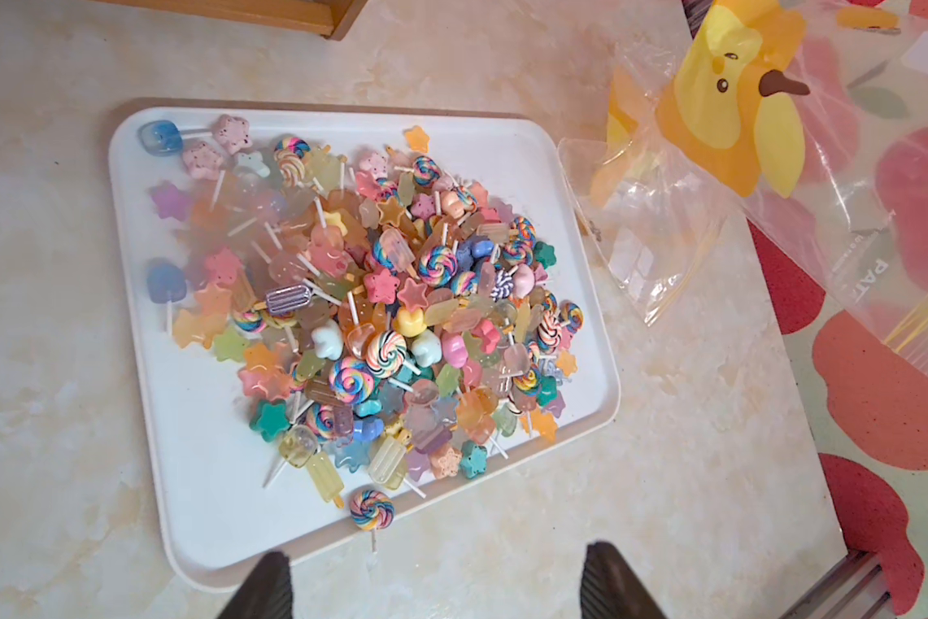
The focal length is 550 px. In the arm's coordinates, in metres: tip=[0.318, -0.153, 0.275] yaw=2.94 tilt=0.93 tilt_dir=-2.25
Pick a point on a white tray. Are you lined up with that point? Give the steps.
White tray: at (229, 519)
Spot straight below the gripper: (186, 498)
Gap right in the picture: about 0.025 m
Gap up in the picture: about -0.011 m
Picture right, in the arm's axes = (cos(yaw), sin(yaw)) = (cos(2.94), sin(2.94)) = (-0.980, 0.200)
Picture up, in the arm's axes = (-sin(yaw), cos(yaw)) = (-0.200, -0.980)
Move = gap right * picture right + gap up * picture up = 0.025 * (-0.980, 0.200) + (-0.011) * (-0.200, -0.980) = (-0.022, 0.016) m
New position = tip + move = (0.318, -0.153) + (-0.022, 0.016) = (0.296, -0.137) m
Length of the move = sqrt((-0.022)^2 + 0.016^2) = 0.027 m
Lined up (within 0.02 m)? 0.027 >= 0.02, so no
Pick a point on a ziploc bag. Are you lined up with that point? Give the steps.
Ziploc bag: at (799, 61)
Spot straight below the gripper: (186, 498)
Gap right in the picture: about 0.236 m
Gap up in the picture: about 0.202 m
Picture right, in the arm's axes = (cos(yaw), sin(yaw)) = (cos(2.94), sin(2.94)) = (-0.980, 0.200)
Picture up, in the arm's axes = (-sin(yaw), cos(yaw)) = (-0.200, -0.980)
Move = gap right * picture right + gap up * picture up = 0.236 * (-0.980, 0.200) + 0.202 * (-0.200, -0.980) = (-0.272, -0.151) m
New position = tip + move = (0.318, -0.153) + (-0.272, -0.151) = (0.046, -0.304) m
Length of the move = sqrt((-0.272)^2 + (-0.151)^2) = 0.311 m
Lined up (within 0.02 m)? 0.311 >= 0.02, so no
